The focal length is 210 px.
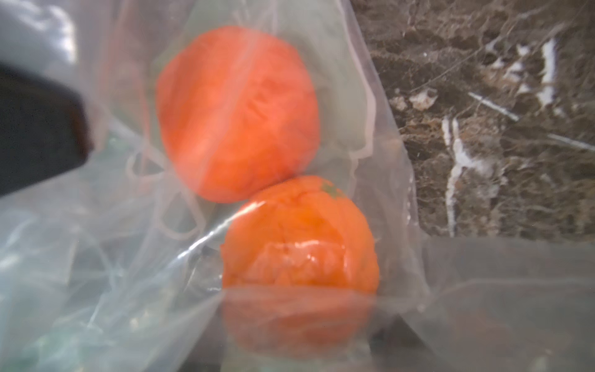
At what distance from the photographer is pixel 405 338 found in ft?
0.216

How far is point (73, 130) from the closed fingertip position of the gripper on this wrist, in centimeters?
9.4

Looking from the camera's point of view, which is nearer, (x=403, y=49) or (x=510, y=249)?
(x=510, y=249)

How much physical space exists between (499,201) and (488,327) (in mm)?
65

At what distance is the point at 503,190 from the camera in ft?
0.393

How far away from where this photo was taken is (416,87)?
0.439ft

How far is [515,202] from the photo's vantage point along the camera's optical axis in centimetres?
11.8

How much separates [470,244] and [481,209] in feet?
0.066

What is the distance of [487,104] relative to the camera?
0.127 meters

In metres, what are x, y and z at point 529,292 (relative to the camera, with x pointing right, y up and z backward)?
(0.126, -0.054, -0.112)

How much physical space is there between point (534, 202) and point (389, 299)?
0.315 feet

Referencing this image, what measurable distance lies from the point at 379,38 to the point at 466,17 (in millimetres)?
56

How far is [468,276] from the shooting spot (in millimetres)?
117

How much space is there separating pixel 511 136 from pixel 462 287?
3.45 inches

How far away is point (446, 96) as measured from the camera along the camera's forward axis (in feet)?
0.429

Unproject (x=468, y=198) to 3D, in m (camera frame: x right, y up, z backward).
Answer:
(0.101, -0.007, -0.122)

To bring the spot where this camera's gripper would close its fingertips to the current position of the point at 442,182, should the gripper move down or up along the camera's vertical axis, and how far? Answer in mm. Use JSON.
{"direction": "up", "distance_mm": 52}

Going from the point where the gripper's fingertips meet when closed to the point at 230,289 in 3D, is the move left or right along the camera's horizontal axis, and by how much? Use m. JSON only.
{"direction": "left", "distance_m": 0.026}

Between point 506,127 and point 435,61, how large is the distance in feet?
0.185

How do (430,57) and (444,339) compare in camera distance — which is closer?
(444,339)

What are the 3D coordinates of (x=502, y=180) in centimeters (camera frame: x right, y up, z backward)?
(12.0, 0.3, -12.1)

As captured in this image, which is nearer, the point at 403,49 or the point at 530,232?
the point at 530,232

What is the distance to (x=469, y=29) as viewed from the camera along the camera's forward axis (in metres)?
0.134

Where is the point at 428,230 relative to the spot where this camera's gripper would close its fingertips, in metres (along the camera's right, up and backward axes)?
(0.077, 0.026, -0.027)

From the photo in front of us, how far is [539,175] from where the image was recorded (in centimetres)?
11.8
